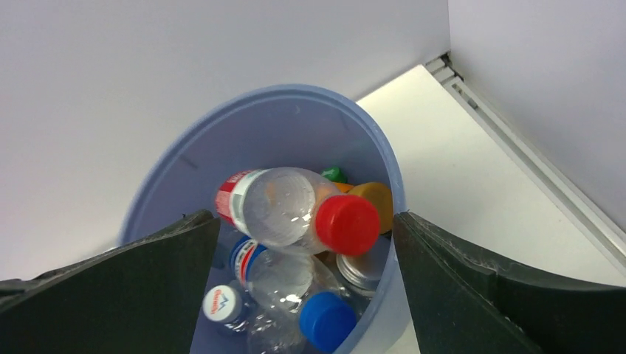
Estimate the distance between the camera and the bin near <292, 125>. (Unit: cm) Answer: 30.2
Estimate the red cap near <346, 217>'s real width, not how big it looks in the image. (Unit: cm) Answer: 3.4
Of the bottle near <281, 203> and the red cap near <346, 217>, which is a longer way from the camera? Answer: bottle
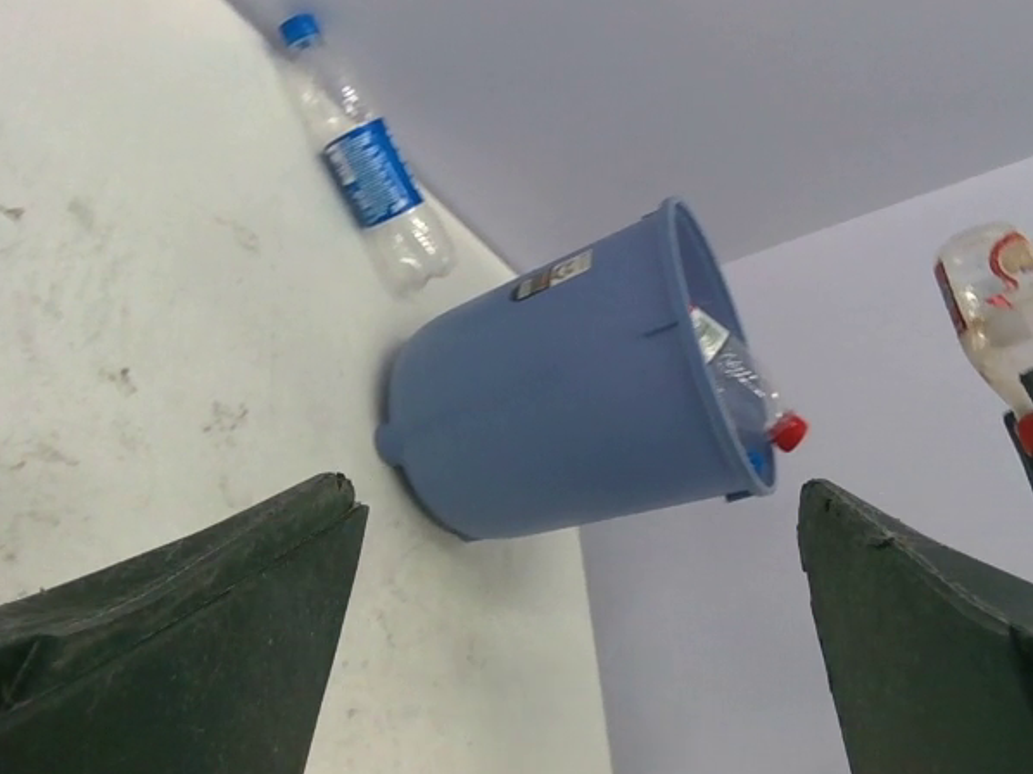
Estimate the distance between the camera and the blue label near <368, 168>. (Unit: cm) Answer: 62.1
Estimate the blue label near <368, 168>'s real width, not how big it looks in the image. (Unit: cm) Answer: 5.7
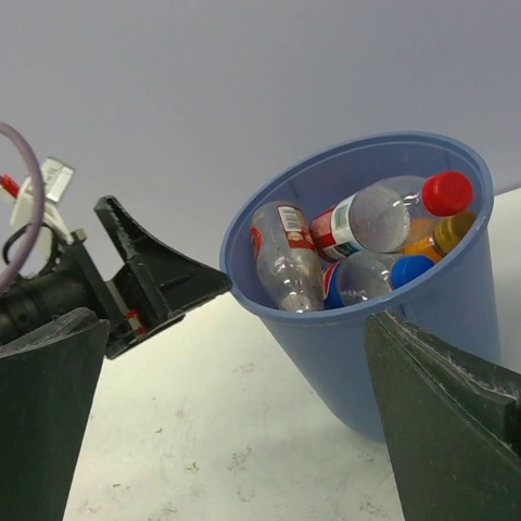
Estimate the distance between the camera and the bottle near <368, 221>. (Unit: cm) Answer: 42.5
